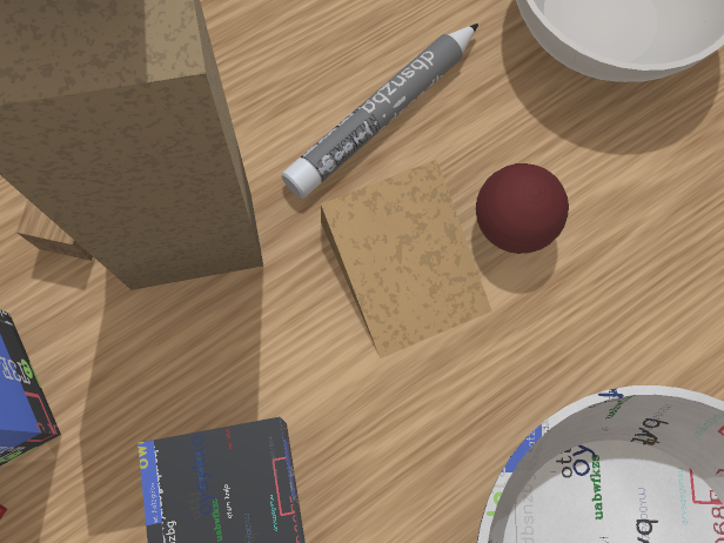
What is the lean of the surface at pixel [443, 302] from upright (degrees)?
71°.
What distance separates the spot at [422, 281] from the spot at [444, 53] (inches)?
4.5 inches.
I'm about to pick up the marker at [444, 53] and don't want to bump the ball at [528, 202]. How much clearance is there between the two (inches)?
2.2 inches.
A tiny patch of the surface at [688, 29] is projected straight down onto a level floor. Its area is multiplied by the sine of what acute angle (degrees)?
41°.
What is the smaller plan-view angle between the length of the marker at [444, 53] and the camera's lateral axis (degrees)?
45°.
